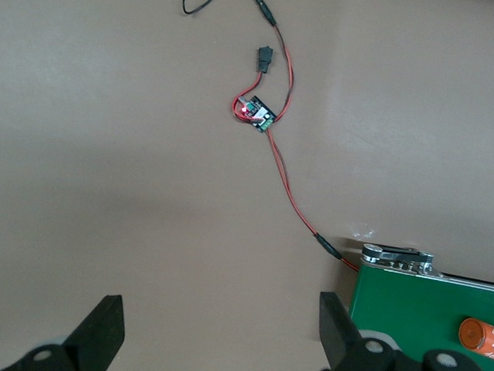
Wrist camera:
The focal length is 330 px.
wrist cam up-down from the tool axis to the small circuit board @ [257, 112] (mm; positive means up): 128
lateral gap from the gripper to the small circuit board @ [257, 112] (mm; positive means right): 30
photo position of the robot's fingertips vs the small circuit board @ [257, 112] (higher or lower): lower
